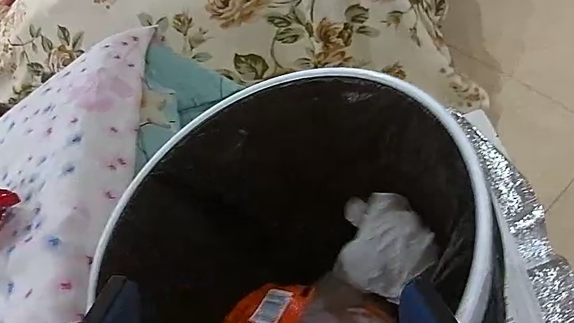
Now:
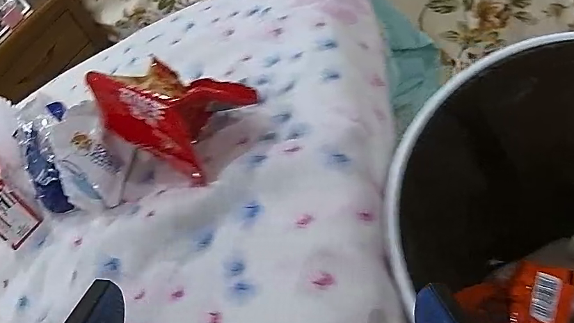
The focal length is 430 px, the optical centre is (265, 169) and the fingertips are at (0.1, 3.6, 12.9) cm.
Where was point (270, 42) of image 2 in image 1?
[44, 141]
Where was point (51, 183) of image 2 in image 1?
out of view
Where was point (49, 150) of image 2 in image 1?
out of view
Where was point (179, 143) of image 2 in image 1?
out of view
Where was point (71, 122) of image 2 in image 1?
out of view
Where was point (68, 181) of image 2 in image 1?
out of view
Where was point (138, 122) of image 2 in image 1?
out of view
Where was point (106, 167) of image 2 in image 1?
out of view
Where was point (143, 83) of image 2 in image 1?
out of view
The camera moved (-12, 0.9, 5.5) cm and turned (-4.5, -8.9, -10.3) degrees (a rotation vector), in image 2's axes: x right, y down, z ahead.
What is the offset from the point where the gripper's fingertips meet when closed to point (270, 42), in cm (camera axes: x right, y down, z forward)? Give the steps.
In image 1: (44, 141)
Lens distortion: too large to triangulate
Depth ≈ 27.3 cm
Right of the camera ≈ 0.3 cm
Down from the camera ≈ -8.4 cm
Offset = (right, down, depth) − fingertips = (0.3, -8.4, 27.3) − (0.1, 3.6, 12.9) = (0.2, -12.0, 14.4) cm
Between the fingers? no
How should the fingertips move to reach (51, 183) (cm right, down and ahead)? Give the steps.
In image 1: out of view, so can't triangulate
Depth ≈ 25.0 cm
Right of the camera ≈ -13.7 cm
Down from the camera ≈ 0.9 cm
Offset = (right, down, depth) − fingertips = (-13.7, 0.9, 25.0) − (0.1, 3.6, 12.9) = (-13.8, -2.7, 12.1) cm
Between the fingers? no
